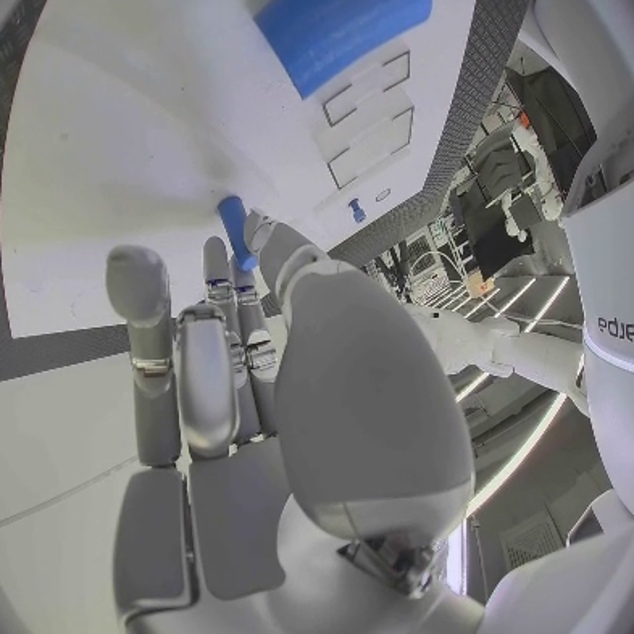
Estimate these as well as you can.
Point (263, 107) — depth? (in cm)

8.8 centimeters

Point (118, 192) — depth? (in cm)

7.2 centimeters

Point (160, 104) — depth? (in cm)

5.7 centimeters

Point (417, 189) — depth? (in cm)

29.9 centimeters

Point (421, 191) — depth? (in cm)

32.4 centimeters

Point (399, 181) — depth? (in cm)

23.8 centimeters

